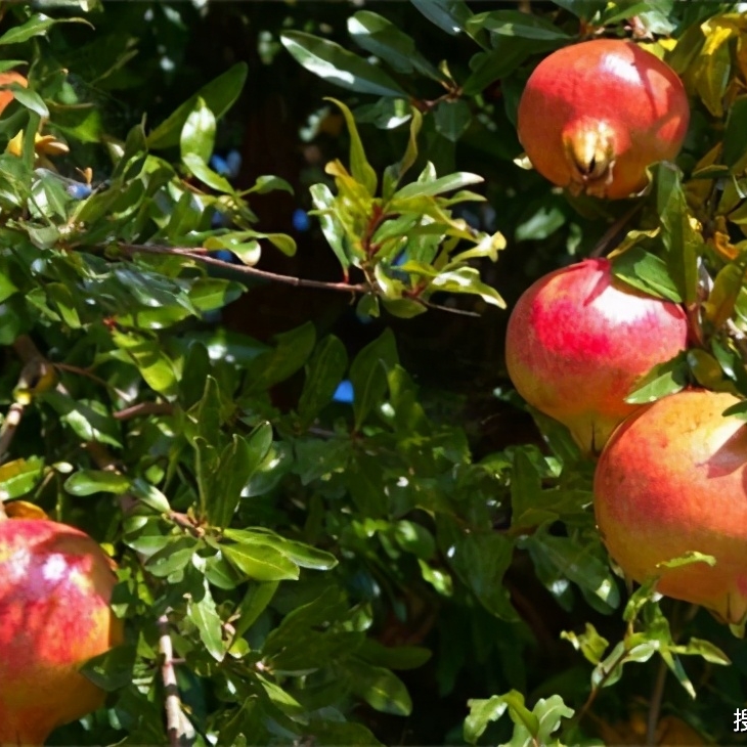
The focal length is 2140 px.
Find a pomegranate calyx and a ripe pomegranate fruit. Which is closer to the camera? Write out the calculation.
Pomegranate calyx: pixel (590, 157), depth ≈ 85.2 cm
Ripe pomegranate fruit: pixel (695, 500), depth ≈ 75.9 cm
Comparison: 75.9 < 85.2
Answer: ripe pomegranate fruit
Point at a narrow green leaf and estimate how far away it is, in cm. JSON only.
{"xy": [339, 64], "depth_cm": 100.1}
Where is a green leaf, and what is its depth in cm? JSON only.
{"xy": [676, 230], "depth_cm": 80.4}
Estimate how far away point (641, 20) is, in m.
0.921
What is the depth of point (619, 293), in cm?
81.5
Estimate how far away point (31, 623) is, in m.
0.823
